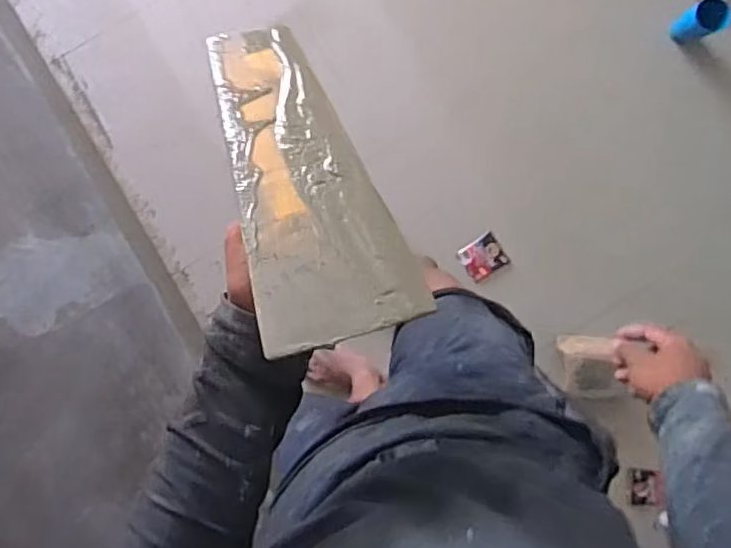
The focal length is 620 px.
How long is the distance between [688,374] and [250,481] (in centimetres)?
44.7

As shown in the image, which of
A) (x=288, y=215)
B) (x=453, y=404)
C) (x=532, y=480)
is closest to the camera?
(x=288, y=215)

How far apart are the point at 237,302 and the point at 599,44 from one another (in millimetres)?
1519

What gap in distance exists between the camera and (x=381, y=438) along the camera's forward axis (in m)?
0.61

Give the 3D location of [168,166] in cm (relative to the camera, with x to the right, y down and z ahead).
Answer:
(-48.3, -26.6, 145.0)

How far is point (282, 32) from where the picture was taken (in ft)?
1.72

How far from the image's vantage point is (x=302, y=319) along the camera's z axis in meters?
0.39

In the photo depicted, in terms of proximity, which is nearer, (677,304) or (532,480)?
(532,480)

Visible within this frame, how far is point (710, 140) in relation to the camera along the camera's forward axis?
5.062 ft

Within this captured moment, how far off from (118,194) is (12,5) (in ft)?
1.70

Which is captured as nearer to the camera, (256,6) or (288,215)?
(288,215)

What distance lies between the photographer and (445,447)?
0.56 meters

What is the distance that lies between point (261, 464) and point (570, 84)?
62.14 inches

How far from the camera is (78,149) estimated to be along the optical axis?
128.5 centimetres

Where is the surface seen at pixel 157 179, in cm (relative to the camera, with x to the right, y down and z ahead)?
(-50.8, -23.3, 144.7)

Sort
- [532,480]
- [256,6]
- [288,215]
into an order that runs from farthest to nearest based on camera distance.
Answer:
[256,6]
[532,480]
[288,215]

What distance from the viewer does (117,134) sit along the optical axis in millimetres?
1413

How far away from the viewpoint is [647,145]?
1665 mm

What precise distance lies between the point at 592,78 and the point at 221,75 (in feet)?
4.76

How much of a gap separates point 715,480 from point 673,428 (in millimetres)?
75

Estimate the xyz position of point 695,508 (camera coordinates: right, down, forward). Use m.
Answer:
(0.258, 0.181, 0.548)

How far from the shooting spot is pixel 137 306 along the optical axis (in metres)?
1.13
